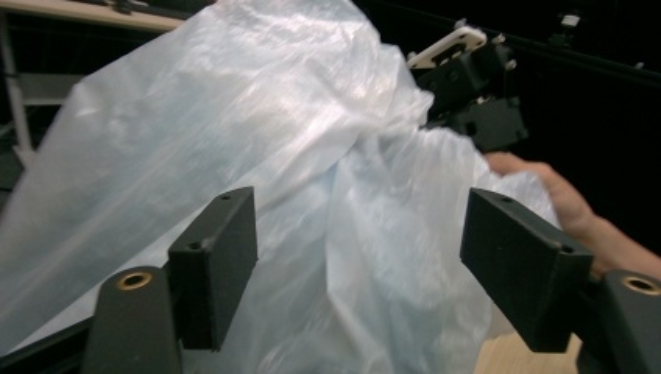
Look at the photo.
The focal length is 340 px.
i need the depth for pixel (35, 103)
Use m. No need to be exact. 1.59 meters.
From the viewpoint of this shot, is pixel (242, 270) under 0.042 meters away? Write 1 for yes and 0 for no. 0
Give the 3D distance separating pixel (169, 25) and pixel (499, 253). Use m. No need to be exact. 1.78 meters.
